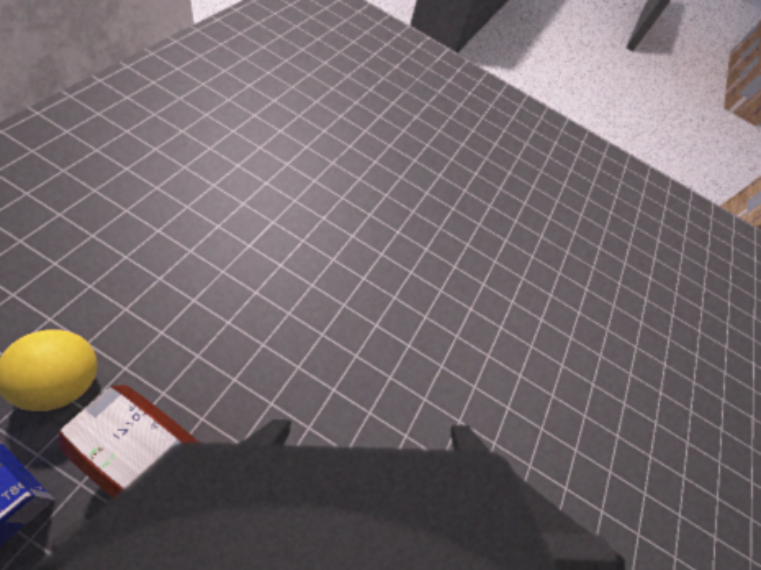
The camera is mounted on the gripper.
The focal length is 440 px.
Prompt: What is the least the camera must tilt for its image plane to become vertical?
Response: Approx. 59°

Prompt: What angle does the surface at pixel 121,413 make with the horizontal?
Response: Approx. 23°

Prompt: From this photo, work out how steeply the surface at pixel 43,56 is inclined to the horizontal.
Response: Approx. 90°

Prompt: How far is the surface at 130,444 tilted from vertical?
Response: Approx. 87°

